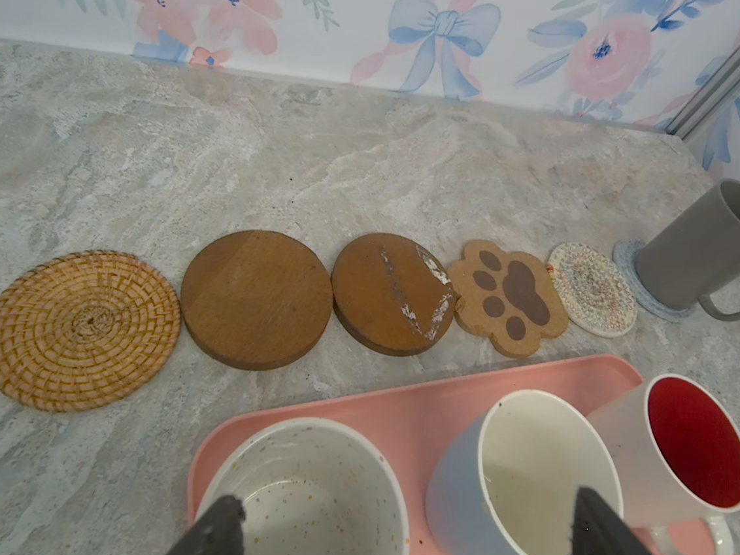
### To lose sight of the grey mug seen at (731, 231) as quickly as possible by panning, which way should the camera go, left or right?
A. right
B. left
B

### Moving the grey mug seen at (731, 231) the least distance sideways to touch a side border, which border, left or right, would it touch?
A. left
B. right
B

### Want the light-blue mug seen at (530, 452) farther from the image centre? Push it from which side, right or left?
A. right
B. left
B

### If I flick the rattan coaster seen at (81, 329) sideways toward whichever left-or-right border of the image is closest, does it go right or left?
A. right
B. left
B

